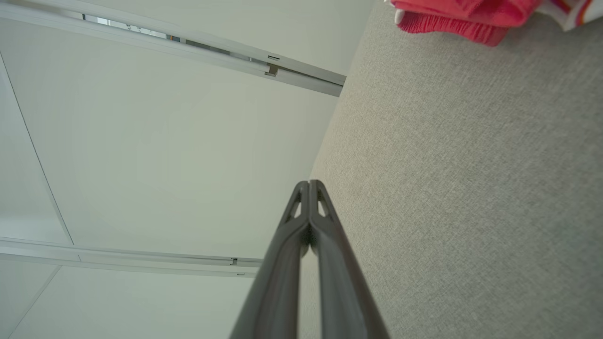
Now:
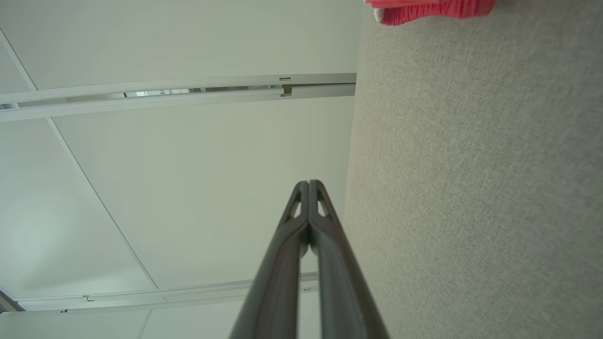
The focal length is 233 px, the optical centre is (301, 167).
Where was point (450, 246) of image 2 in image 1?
[402, 246]
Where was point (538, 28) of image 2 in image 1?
[532, 71]
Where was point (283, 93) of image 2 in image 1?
[268, 72]
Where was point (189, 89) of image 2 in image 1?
[166, 35]
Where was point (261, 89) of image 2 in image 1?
[246, 61]
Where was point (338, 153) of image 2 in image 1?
[305, 147]
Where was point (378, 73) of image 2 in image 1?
[372, 77]
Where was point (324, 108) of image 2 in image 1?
[303, 99]
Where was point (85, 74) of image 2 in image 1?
out of view
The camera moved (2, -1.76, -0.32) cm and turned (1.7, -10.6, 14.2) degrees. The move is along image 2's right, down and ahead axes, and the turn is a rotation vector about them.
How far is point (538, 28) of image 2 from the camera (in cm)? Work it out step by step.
In image 1: (532, 71)
Lens distortion: too large to triangulate
Estimated depth ~ 11.1 cm
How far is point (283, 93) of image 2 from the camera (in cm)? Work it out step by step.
In image 1: (268, 72)
Lens distortion: small
Corrected for the turn = (268, 72) rotated by (-1.7, 10.6, -14.2) degrees = (290, 87)
Shift in x = 290 - 283 = 7 px, too small to triangulate
Estimated depth ~ 75.1 cm
